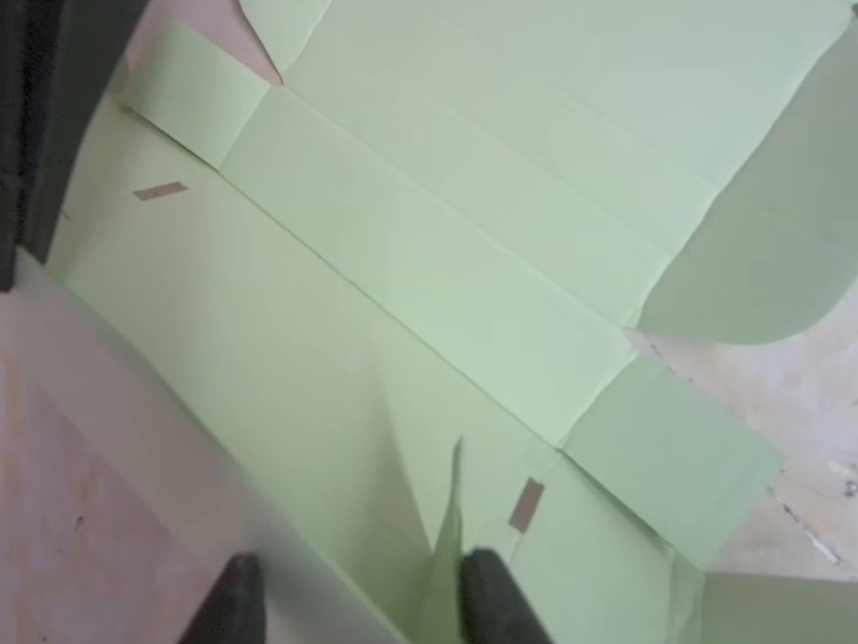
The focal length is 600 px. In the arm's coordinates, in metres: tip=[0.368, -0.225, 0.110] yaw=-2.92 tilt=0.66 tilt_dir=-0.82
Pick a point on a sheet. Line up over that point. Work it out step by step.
Sheet: pixel (514, 90)
Where the gripper would land: (453, 477)
Gap right in the picture ≈ 0.016 m
Gap up in the picture ≈ 0.106 m
Picture right, in the arm's axes = (cos(yaw), sin(yaw)) = (cos(-2.92), sin(-2.92)) = (-0.976, -0.220)
Picture up, in the arm's axes = (-sin(yaw), cos(yaw)) = (0.220, -0.976)
Move = gap right * picture right + gap up * picture up = 0.016 * (-0.976, -0.220) + 0.106 * (0.220, -0.976) = (0.008, -0.107) m
Target = tip + move = (0.368, -0.225) + (0.008, -0.107) = (0.376, -0.332) m
Distance to move = sqrt(0.008^2 + (-0.107)^2) = 0.107 m
Lined up before the move (within 0.02 m)? 0.107 >= 0.02, so no
